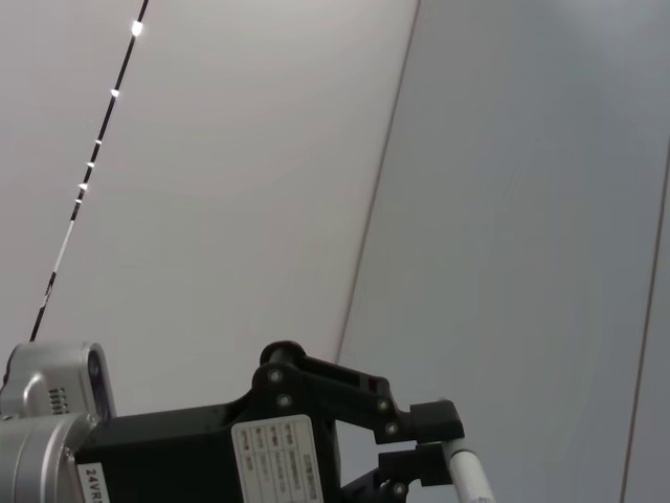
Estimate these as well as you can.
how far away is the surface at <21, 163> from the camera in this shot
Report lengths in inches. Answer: 27.0 in.
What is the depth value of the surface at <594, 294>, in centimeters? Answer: 54.6 cm.
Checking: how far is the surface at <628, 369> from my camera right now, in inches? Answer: 19.7 in.
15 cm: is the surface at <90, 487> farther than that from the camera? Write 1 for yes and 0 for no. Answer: 1
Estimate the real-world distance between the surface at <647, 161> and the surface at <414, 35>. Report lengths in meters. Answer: 0.466 m.
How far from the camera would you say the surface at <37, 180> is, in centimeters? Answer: 69.1 cm.
